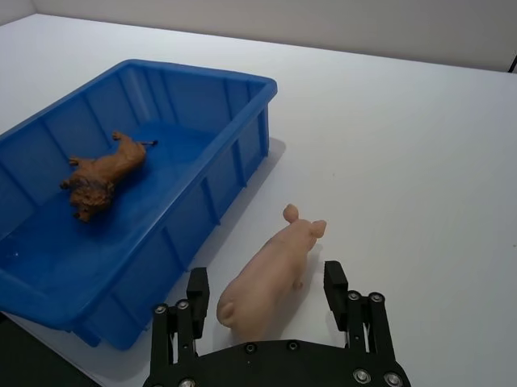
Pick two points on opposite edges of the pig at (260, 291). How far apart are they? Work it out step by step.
Real span ~ 8.3 cm
Edges: (231, 331), (312, 222)
Span in pixels = sqrt((312 - 231)**2 + (331 - 222)**2) = 136 px
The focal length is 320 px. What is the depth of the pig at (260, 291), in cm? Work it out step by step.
Depth = focal length * real span / span in pixels = 320 * 8.3 / 136 = 19.5 cm
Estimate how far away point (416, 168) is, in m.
0.289
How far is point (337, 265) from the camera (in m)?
0.167
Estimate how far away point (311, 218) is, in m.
0.260
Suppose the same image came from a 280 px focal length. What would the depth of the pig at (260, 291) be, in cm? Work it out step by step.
Depth = focal length * real span / span in pixels = 280 * 8.3 / 136 = 17.1 cm
